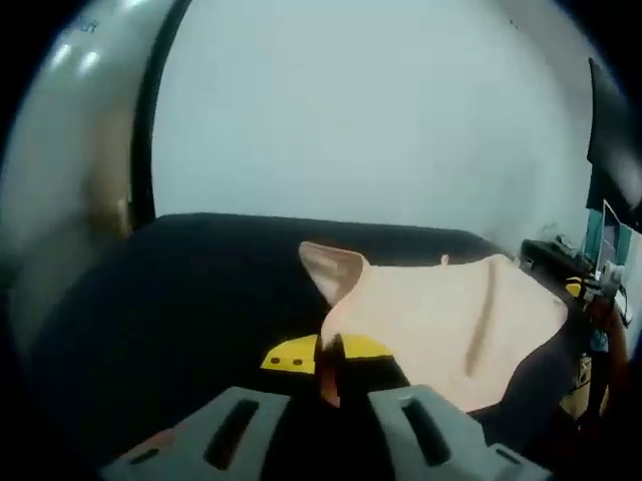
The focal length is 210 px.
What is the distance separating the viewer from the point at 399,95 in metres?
0.535

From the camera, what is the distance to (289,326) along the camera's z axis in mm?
234

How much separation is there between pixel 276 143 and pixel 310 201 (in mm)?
206

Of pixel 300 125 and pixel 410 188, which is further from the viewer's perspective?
pixel 410 188

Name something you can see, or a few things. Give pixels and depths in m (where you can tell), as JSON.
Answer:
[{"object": "black table", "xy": [181, 301], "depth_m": 0.232}, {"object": "peach towel", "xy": [452, 321]}]

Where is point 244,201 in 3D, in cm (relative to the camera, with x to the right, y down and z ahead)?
(-24.7, -12.0, 60.8)

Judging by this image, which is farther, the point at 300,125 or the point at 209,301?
the point at 300,125

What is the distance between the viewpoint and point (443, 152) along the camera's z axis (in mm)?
632

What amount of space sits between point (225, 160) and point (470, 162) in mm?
888

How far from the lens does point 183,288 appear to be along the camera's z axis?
0.842 ft

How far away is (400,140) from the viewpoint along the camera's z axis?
1.969ft

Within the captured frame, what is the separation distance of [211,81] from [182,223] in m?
0.437

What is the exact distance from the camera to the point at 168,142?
0.477 metres

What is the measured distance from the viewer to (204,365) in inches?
6.16

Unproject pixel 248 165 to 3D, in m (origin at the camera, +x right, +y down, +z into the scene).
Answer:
(-0.226, -0.221, 0.566)

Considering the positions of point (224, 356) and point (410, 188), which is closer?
point (224, 356)

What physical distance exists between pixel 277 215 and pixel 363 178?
29.2 centimetres

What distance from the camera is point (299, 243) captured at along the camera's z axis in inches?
18.27
